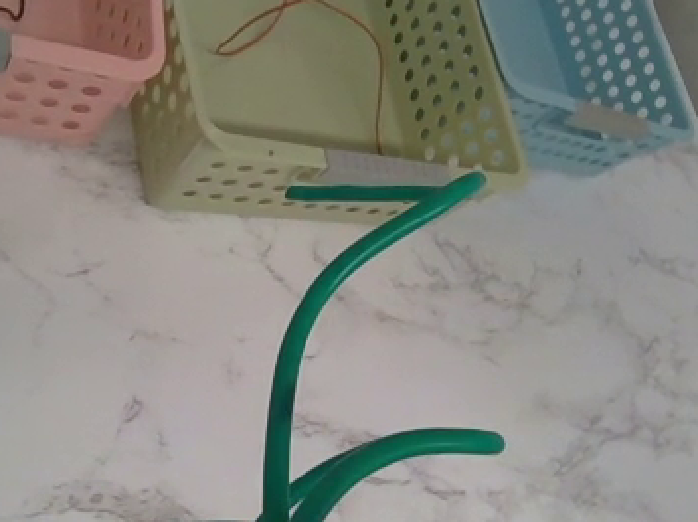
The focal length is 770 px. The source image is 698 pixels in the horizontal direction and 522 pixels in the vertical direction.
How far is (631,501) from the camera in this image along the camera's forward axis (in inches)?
20.82

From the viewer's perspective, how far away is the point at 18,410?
0.316 meters

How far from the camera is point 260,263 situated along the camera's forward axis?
425mm

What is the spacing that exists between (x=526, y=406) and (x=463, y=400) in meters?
0.055

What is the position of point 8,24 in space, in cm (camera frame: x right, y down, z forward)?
(-17.2, -12.0, 38.7)

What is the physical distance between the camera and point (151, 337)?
36.8cm

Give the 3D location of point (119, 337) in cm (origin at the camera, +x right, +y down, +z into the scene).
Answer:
(-10.9, 3.6, 35.8)

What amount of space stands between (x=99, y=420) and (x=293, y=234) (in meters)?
0.163

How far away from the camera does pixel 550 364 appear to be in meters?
0.535

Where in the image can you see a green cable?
(279, 384)

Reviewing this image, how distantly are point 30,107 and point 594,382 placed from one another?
411 millimetres

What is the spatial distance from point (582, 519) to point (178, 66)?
366 mm

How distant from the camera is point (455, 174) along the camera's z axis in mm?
418

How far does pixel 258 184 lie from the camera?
392 mm

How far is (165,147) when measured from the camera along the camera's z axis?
1.226 ft

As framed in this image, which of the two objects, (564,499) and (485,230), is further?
(485,230)

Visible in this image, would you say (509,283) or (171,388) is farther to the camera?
(509,283)

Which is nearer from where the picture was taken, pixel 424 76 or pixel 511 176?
pixel 511 176
